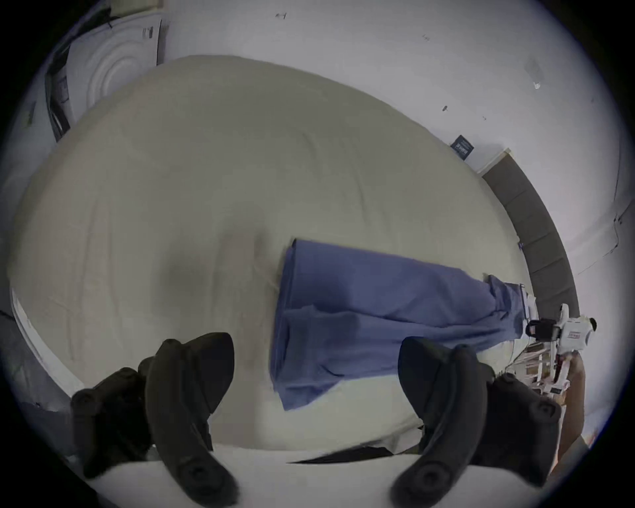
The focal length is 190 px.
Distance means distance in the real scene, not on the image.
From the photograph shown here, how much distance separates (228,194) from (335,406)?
0.28 metres

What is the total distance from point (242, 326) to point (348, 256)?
0.14 m

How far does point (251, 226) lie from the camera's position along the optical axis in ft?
0.65

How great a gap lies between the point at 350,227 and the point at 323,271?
8.0 cm

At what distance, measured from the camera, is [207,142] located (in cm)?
22.2

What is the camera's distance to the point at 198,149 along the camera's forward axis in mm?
211

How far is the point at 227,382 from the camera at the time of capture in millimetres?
73

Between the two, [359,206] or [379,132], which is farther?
[379,132]

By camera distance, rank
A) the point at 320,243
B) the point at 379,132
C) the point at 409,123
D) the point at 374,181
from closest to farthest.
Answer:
the point at 320,243 → the point at 374,181 → the point at 379,132 → the point at 409,123

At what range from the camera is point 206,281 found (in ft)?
0.53

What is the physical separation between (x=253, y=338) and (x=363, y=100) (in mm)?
883

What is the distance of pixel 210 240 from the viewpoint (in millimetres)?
176

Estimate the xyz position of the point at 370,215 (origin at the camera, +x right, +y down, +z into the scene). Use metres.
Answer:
(0.078, -0.058, 0.270)

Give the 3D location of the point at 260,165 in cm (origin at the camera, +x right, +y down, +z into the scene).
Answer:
(-8.1, -12.4, 23.5)

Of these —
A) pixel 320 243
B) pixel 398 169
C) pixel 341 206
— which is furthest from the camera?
pixel 398 169

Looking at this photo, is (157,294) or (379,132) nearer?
(157,294)

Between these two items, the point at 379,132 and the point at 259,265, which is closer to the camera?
the point at 259,265

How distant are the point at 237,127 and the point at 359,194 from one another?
0.24 m

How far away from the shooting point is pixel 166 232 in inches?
6.28

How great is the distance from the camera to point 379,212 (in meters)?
0.28

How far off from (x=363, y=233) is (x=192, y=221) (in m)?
0.21

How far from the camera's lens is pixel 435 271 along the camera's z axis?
26.4 cm

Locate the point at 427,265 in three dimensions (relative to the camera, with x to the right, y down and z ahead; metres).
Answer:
(0.174, 0.017, 0.267)
